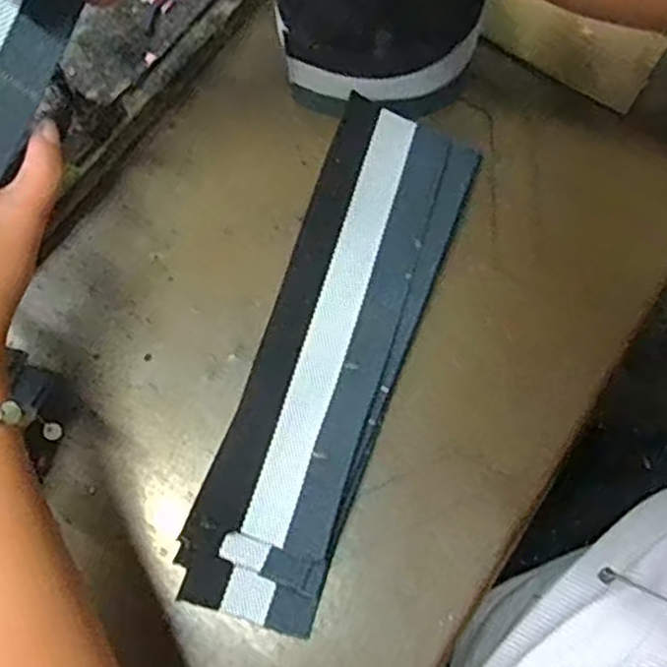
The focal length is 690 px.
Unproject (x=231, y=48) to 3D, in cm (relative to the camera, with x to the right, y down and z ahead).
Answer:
(-7.1, -19.9, 48.1)

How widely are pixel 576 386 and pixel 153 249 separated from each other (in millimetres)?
279

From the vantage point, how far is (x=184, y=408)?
413mm

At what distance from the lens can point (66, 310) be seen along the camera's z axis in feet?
1.409

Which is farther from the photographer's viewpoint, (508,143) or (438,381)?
(508,143)

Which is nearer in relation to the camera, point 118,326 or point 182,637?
point 182,637

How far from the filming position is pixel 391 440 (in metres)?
0.400

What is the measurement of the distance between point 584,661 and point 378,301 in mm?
223

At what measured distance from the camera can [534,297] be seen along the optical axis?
438 mm

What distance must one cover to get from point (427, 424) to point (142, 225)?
8.78 inches

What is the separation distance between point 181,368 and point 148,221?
103mm

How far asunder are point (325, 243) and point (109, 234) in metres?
0.141

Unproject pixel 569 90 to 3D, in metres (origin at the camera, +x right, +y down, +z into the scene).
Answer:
(0.160, -0.164, 0.467)

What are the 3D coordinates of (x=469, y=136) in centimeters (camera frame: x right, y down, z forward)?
(9.1, -13.2, 46.2)

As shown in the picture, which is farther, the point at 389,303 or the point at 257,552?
the point at 389,303

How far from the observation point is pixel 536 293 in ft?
1.442

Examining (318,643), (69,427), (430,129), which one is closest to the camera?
(318,643)

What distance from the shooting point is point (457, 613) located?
1.246 feet

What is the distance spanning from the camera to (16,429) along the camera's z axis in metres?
0.307

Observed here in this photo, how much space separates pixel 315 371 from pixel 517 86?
24.4 centimetres

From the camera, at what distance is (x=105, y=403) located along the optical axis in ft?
1.362

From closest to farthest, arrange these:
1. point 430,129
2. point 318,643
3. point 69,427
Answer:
point 318,643, point 69,427, point 430,129

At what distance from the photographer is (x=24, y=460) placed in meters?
0.305
